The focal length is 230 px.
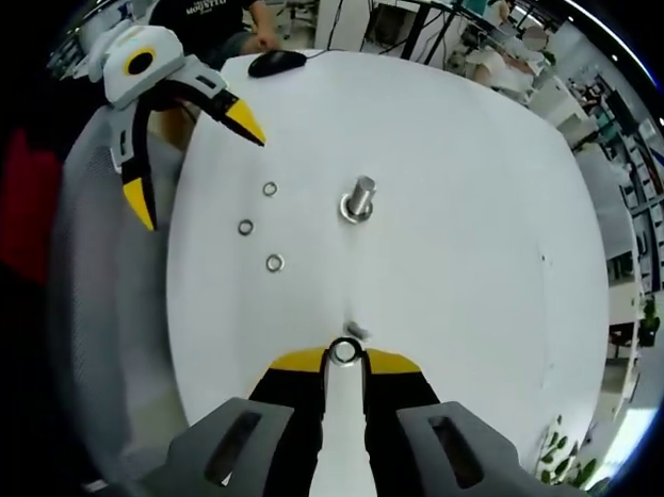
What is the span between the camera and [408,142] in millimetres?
298

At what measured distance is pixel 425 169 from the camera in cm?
28.8

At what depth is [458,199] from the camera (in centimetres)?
28.3

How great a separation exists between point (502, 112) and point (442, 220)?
0.45 m

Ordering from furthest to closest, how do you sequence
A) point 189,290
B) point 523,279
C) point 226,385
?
point 523,279 → point 189,290 → point 226,385

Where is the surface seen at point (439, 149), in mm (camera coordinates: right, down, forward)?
(168, -157, 302)

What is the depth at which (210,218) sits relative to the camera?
0.795 ft

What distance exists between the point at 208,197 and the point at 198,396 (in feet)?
0.81

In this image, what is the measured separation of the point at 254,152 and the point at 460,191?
296 millimetres

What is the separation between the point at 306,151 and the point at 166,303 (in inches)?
10.27

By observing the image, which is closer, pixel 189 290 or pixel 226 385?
pixel 226 385

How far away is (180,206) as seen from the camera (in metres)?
0.24

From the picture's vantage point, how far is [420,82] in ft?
1.15

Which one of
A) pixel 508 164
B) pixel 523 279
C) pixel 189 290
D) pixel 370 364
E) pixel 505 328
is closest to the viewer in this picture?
pixel 370 364

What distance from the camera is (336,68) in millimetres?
332

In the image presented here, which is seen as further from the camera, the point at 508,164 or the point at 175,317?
the point at 508,164

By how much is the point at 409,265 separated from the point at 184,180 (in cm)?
31.2

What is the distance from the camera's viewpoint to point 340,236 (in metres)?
0.25

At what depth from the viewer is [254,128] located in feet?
0.57

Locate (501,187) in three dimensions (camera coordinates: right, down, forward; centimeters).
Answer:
(29.5, -10.8, 30.3)

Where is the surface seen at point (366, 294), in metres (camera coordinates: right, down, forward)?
(0.037, 0.050, 0.239)

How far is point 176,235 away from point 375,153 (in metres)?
0.28

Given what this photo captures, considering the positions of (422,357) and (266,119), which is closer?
(422,357)
